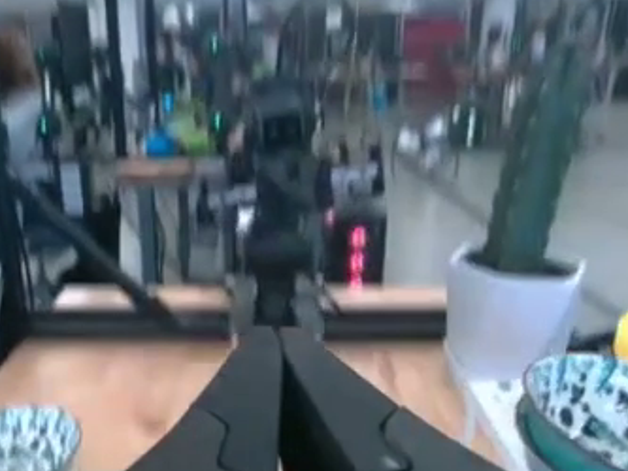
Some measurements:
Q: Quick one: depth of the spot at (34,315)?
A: 888 mm.
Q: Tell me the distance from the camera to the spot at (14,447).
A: 553 mm.
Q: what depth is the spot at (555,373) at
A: 354 mm.
